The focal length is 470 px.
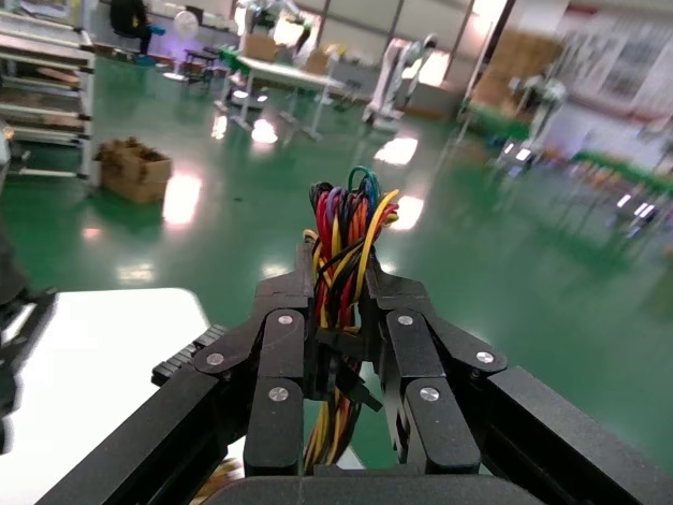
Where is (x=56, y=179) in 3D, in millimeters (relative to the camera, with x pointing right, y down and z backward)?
(-1634, -423, -2612)

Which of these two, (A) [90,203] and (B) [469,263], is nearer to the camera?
(A) [90,203]

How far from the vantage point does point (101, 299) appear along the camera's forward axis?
982 millimetres

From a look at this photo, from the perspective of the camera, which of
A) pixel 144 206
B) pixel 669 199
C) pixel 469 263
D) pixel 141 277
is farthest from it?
pixel 669 199

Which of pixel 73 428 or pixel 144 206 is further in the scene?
pixel 144 206

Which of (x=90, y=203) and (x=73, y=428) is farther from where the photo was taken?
(x=90, y=203)

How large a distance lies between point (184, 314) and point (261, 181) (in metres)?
2.448

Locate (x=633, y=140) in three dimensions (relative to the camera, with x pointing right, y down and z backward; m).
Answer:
(3.364, -1.274, -5.527)

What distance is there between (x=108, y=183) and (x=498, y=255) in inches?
103.82

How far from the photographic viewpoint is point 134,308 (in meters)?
0.991

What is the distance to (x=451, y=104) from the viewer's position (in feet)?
20.865

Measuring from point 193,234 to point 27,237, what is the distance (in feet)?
2.601

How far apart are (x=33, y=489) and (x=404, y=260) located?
98.77 inches

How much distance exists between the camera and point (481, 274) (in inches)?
122.71

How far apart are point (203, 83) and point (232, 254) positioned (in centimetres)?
315.7

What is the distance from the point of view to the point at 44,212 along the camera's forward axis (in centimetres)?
231.7

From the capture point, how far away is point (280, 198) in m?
3.227

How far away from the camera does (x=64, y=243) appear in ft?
7.003

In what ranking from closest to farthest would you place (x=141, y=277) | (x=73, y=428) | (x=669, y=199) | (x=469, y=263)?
(x=73, y=428)
(x=141, y=277)
(x=469, y=263)
(x=669, y=199)

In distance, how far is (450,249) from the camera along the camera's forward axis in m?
3.302

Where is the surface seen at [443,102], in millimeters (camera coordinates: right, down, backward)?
(1413, -1990, -6335)

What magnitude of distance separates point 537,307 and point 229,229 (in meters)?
1.920

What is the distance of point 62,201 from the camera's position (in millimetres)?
2442
